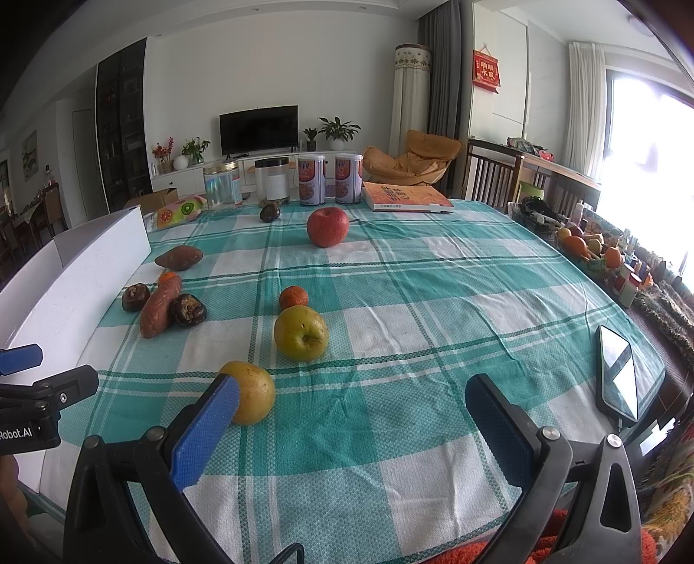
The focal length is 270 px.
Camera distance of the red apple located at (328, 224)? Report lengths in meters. 0.396m
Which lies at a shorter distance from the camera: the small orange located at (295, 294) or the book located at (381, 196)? the small orange
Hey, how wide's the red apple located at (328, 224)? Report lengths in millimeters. 66mm
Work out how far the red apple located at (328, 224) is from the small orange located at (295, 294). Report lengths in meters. 0.160m
